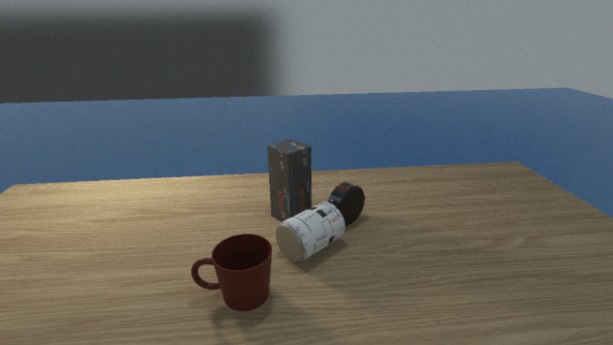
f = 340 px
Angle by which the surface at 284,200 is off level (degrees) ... 90 degrees
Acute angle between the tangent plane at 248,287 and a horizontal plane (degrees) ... 84 degrees
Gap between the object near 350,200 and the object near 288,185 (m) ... 0.044 meters
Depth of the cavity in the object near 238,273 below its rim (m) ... 0.079 meters
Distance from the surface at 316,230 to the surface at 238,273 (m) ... 0.167 meters
